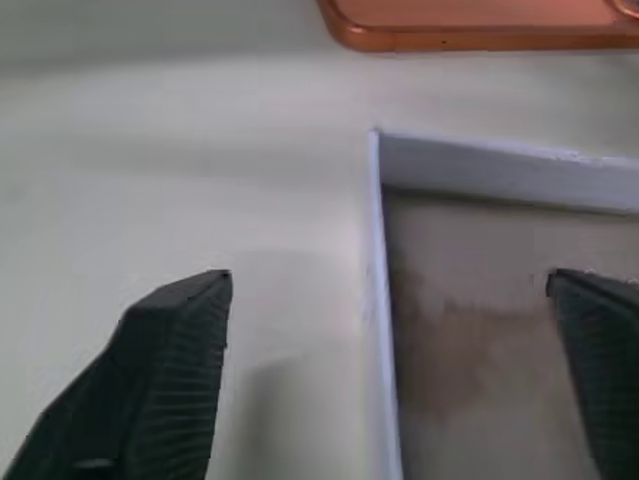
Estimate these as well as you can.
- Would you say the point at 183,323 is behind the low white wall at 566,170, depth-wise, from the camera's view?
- no
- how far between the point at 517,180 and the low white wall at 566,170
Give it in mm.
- 14 mm
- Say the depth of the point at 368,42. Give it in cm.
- 19.3 cm
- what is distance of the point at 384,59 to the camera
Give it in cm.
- 19.7 cm
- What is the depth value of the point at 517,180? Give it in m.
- 0.154 m
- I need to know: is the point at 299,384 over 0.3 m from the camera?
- no
